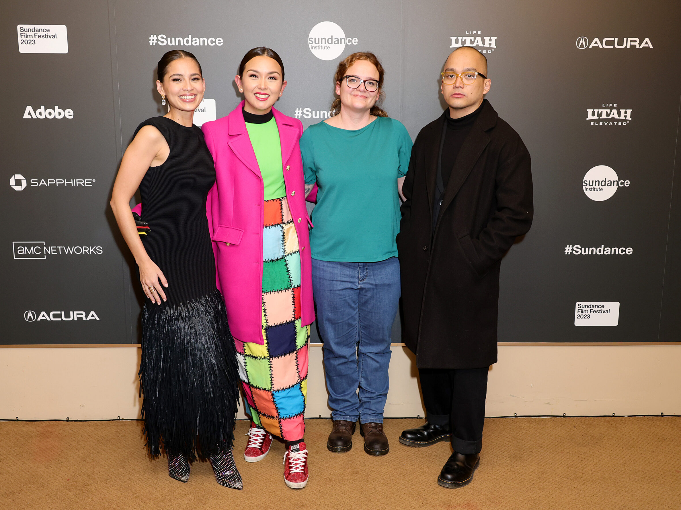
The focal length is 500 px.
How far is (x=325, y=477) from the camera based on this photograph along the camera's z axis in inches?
88.1

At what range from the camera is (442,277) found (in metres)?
2.12

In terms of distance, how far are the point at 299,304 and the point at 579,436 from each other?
1.63m

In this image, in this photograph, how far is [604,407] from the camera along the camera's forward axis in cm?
281

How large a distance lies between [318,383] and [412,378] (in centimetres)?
53

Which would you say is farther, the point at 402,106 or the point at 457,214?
the point at 402,106

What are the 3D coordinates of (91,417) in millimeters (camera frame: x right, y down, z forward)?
(-1367, 896, 2723)

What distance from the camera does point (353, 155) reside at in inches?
87.2

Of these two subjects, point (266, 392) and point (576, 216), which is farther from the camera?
point (576, 216)

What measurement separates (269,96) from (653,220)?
6.86 ft

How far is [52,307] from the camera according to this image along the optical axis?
2624 mm

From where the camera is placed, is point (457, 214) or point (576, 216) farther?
point (576, 216)

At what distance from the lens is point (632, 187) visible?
263 cm

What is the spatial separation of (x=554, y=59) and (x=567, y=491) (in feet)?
6.66

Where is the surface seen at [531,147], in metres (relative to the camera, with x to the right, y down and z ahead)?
(0.98, -0.55, 2.59)

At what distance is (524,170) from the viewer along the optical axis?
2.04 m

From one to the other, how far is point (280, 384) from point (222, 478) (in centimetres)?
48

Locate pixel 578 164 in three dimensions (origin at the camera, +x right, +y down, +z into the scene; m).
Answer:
(1.23, -0.47, 2.61)

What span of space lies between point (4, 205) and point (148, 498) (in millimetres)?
1631

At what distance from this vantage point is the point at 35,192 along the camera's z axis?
2532 millimetres

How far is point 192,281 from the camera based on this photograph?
6.57ft
